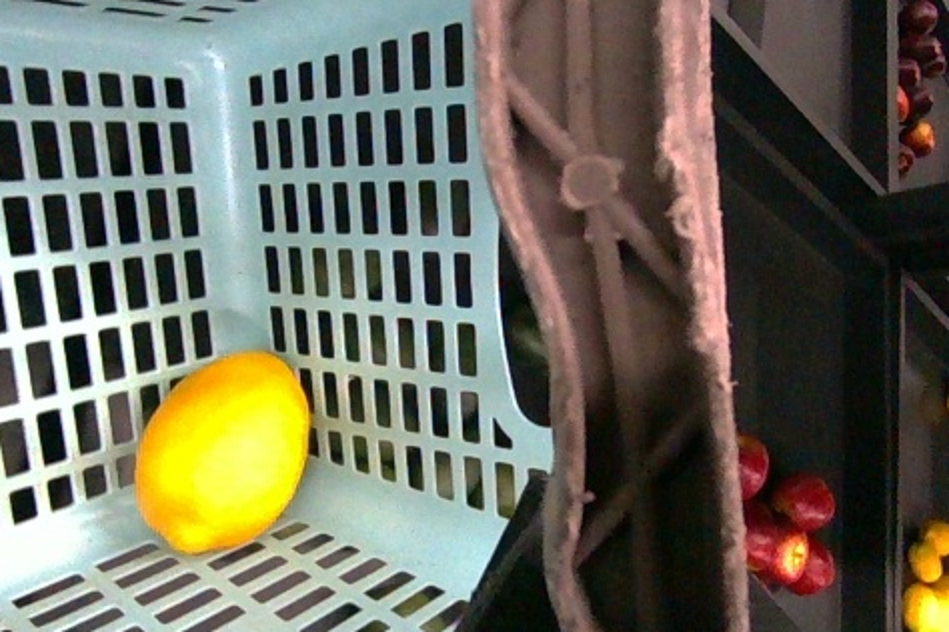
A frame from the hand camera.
(1) In standard image coordinates, is the x value of the yellow fruit at 223,457 greater than half the image width?
(A) no
(B) yes
Solution: A
(2) If you covered the left half of this photo with your hand, would most of the yellow fruit at 223,457 still be visible?
(A) yes
(B) no
Solution: B
